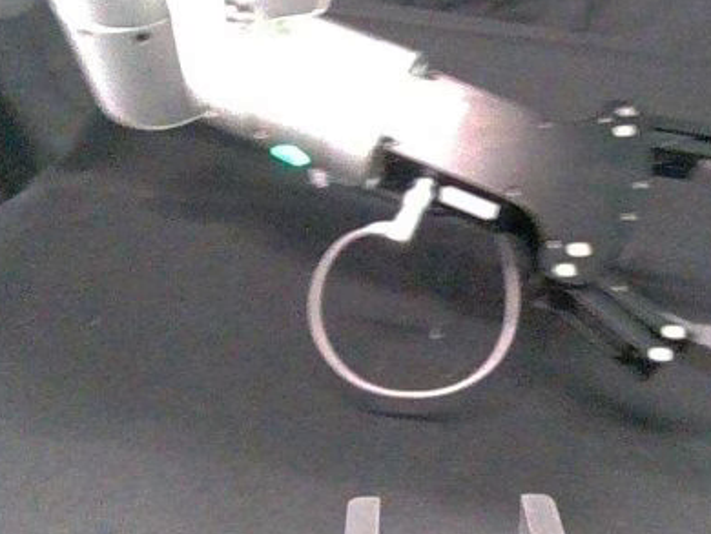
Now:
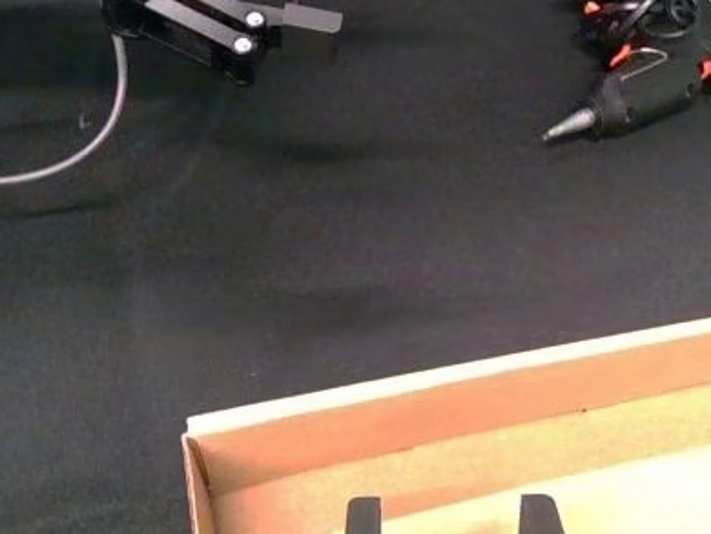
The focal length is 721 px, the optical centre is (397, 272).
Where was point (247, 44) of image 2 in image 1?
[663, 355]
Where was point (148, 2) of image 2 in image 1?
[583, 296]
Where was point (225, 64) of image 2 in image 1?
[633, 360]
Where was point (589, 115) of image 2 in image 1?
out of view
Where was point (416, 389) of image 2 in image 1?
out of view
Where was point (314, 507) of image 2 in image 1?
out of view
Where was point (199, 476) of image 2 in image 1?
out of view
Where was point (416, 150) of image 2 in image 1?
out of view
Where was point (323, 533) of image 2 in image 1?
out of view
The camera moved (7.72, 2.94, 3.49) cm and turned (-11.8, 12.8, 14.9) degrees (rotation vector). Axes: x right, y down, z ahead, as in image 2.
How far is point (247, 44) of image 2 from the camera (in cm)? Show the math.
Same point in image 1: (663, 355)
Lens distortion: small
Without the rotation = (663, 355) rotated by (11.8, -12.8, -14.9) degrees = (486, 159)
Parallax in x = 486 − 247 = 239 px
Pixels from centre = 486 − 397 = 89 px
Depth = (focal length × move right − pixels from centre × move ahead) / parallax = (721 × 7.72 − 89 × 3.49) / 239 = (5566.12 − 310.61) / 239 = 5255.51 / 239 = 22.0 cm
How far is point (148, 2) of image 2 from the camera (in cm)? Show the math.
Same point in image 1: (583, 296)
Lens distortion: small
Without the rotation = (583, 296) rotated by (11.8, -12.8, -14.9) degrees = (402, 121)
Parallax in x = 402 − 148 = 254 px
Pixels from centre = 402 − 397 = 5 px
Depth = (focal length × move right − pixels from centre × move ahead) / parallax = (721 × 7.72 − 5 × 3.49) / 254 = (5566.12 − 17.45) / 254 = 5548.67 / 254 = 21.8 cm
